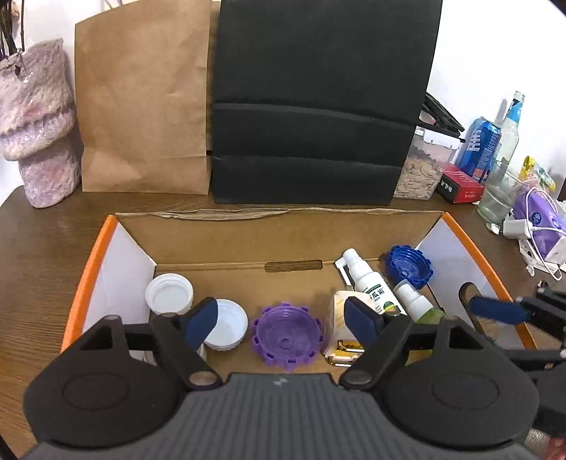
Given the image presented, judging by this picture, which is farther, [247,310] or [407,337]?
[247,310]

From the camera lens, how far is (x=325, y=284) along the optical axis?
25.0 cm

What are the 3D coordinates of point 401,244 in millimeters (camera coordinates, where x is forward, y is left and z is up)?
(273, -133, -9)

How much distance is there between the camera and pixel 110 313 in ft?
0.48

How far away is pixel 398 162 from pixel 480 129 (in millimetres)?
280

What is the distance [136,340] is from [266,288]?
16.0 centimetres

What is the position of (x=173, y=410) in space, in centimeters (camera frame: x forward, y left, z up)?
(4.5, 2.4, -3.8)

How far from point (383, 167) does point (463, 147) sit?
30.4cm

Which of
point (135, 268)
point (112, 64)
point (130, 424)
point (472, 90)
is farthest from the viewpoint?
point (472, 90)

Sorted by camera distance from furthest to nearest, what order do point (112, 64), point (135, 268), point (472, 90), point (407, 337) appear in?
point (472, 90) > point (112, 64) > point (135, 268) > point (407, 337)

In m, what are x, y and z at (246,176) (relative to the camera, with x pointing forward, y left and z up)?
(0.312, 0.043, 0.072)

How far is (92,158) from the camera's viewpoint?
0.978 ft

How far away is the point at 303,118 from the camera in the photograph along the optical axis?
27.3 centimetres

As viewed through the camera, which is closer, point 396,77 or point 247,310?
point 247,310

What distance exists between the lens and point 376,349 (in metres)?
0.07

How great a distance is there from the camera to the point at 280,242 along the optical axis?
0.24m

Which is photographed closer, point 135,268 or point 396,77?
point 135,268

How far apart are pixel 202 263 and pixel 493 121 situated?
639mm

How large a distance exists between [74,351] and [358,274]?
0.22 meters

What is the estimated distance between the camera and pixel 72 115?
257 millimetres

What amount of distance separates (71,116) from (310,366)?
0.42 m

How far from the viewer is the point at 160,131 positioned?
0.921ft

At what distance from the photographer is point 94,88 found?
24.0 cm
